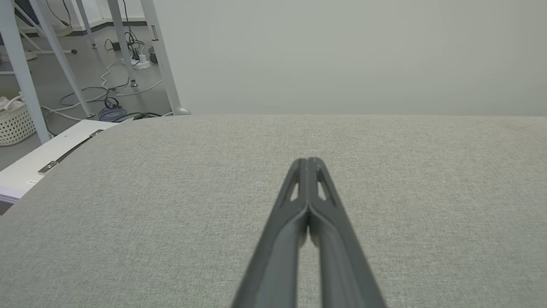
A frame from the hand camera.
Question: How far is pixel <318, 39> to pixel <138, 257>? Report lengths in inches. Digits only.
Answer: 21.3

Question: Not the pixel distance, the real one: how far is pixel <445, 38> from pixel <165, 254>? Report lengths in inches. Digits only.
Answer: 26.1

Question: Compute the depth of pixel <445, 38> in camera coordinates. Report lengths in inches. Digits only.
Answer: 21.7

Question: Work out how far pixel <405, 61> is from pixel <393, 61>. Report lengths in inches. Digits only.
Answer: 1.2

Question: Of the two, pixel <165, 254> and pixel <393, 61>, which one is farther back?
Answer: pixel <393, 61>

